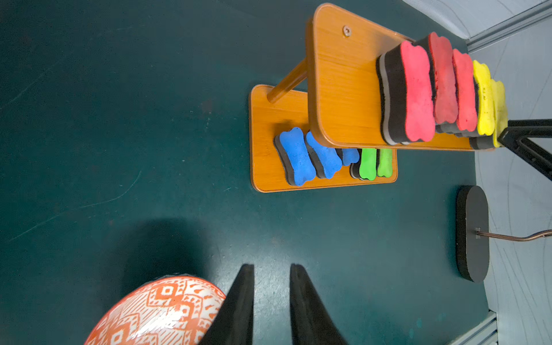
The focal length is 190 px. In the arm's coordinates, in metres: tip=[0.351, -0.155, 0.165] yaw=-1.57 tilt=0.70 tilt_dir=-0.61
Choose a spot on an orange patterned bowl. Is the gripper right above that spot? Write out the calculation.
Orange patterned bowl: at (161, 311)
Spot straight below the gripper: (217, 223)
Offset right in the image ≈ -0.055 m
Offset up in the image ≈ -0.076 m
Image right, in the arm's axes = (cos(yaw), sin(yaw)) = (cos(-1.57), sin(-1.57)) = (0.001, -1.000)
Image up, in the arm's axes = (-sin(yaw), cos(yaw)) = (1.000, 0.001)
Move = offset right · image right + offset up · image up = -0.055 · (0.001, -1.000) + (-0.076) · (1.000, 0.001) = (-0.076, 0.055) m
New position = tip + move = (0.351, -0.155) + (-0.076, 0.055) = (0.275, -0.100) m
Distance to move = √((-0.076)² + 0.055²) = 0.094 m
Lined up (within 0.02 m)? 0.094 ≥ 0.02, so no
